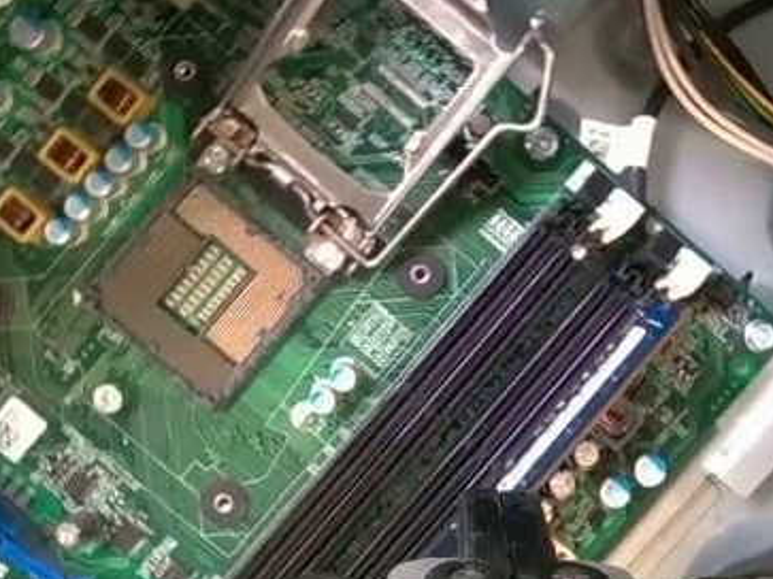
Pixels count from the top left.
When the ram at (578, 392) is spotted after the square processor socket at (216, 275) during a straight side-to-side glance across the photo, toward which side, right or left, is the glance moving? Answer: right
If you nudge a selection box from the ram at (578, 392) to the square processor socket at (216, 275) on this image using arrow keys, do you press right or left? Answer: left
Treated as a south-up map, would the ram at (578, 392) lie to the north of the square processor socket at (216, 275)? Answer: yes
